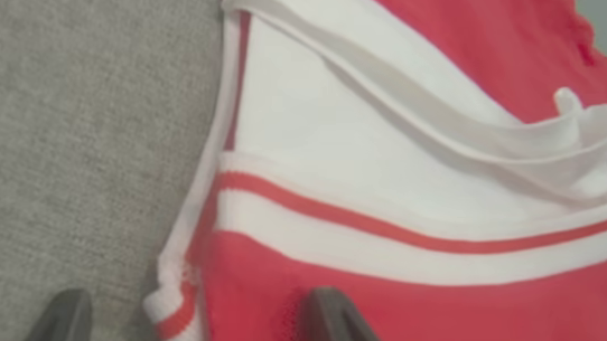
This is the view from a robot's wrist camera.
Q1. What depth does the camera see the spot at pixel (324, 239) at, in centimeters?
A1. 12.3

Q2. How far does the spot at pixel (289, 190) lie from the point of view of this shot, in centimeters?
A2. 12.3

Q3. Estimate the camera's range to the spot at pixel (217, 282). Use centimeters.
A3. 10.3

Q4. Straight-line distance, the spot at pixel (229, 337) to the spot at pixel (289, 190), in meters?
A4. 0.038

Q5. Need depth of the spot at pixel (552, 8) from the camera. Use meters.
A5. 0.295

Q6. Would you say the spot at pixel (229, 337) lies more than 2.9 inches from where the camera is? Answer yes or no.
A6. Yes.

